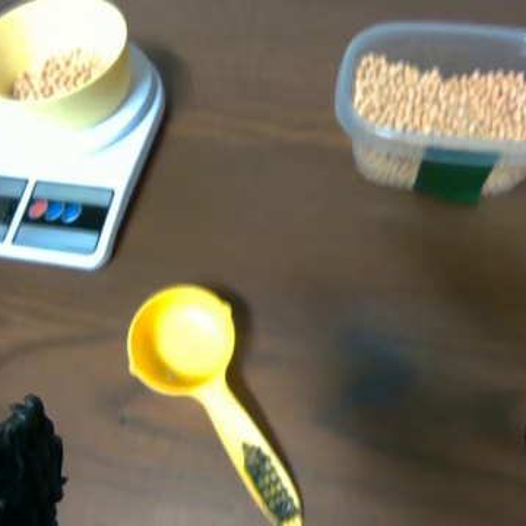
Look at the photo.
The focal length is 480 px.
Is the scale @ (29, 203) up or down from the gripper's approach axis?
Down.
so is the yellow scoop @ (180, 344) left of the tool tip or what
Yes.
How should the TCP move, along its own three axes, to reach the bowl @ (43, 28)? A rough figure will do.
Left 19cm / up 8cm / forward 36cm.
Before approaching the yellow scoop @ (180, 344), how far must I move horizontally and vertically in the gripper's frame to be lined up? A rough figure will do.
Left 6cm / down 10cm.
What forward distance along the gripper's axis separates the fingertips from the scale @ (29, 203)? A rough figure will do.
27cm.
